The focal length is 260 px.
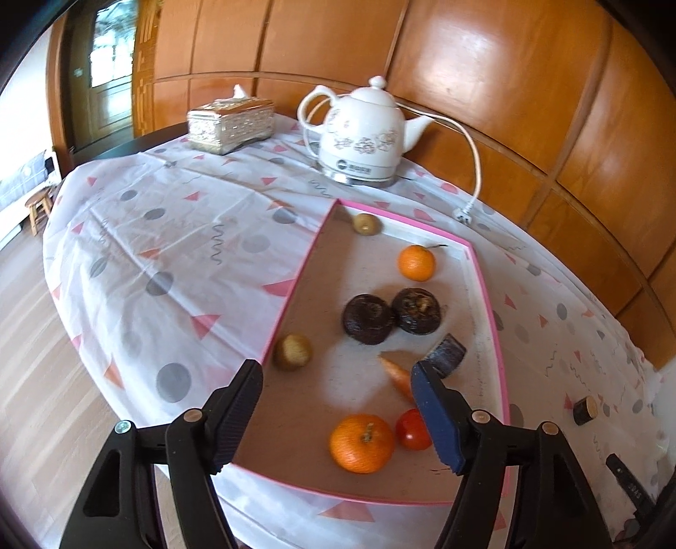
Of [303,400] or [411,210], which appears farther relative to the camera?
[411,210]

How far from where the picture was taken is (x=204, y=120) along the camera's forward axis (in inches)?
14.69

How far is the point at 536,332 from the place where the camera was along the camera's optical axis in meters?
0.277

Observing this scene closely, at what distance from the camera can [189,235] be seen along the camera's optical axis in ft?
0.847

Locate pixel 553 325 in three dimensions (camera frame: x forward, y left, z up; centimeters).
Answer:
(30.1, -34.4, -5.0)

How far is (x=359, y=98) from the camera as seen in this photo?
0.331m

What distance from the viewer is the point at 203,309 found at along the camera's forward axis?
199 mm

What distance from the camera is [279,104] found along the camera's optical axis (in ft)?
1.787

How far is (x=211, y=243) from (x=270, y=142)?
35.6 cm

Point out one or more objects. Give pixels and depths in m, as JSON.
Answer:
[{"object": "shallow pink-rimmed tray", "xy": [292, 296], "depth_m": 0.199}, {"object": "silver tissue box", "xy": [230, 125], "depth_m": 0.395}, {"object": "red tomato", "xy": [412, 429], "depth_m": 0.146}, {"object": "carrot", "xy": [396, 373], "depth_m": 0.186}, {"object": "white ceramic kettle", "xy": [363, 130], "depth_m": 0.342}]

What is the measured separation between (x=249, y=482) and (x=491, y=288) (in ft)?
1.128

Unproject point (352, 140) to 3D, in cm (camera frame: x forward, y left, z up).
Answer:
(35.5, -2.6, 24.0)

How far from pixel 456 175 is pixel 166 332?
54.3cm

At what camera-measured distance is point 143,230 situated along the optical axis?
248 mm

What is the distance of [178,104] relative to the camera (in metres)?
0.687

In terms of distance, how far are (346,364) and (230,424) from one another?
0.129 meters

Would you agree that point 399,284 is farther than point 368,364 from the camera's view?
Yes

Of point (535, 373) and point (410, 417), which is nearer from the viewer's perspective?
point (410, 417)
